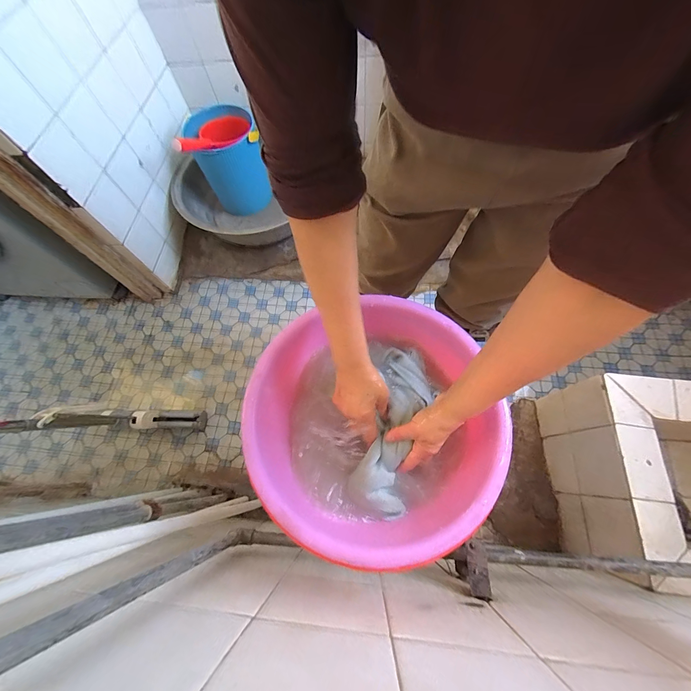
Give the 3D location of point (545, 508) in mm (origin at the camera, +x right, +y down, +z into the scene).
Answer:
(581, 473, 851)

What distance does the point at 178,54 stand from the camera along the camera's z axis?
106.7 cm

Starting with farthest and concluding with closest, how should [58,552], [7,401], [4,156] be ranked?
[7,401] > [4,156] > [58,552]

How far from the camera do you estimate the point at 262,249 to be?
4.079ft

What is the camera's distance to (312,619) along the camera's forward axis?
0.335 metres

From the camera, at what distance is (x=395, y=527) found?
1.374 feet

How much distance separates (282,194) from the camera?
0.293 metres

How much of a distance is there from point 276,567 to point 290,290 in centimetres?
96.0

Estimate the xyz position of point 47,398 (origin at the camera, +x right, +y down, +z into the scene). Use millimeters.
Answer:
(-1106, 195, 1087)

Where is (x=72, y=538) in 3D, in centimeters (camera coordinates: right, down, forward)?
(-30.3, 21.4, 32.4)

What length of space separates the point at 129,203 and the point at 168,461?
0.892 metres

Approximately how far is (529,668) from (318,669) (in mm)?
204

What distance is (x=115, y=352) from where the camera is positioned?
1164 millimetres

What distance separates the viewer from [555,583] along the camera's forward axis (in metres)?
0.551

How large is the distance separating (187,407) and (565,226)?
1.162 m

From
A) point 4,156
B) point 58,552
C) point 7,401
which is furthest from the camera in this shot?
point 7,401

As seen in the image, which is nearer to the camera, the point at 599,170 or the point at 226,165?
the point at 599,170

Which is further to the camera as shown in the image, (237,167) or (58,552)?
(237,167)

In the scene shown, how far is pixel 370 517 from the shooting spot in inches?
16.19

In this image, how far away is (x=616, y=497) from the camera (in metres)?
0.644

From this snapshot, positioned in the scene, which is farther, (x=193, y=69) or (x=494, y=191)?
(x=193, y=69)

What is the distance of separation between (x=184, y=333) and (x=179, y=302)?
0.157m

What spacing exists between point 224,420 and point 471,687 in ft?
3.124
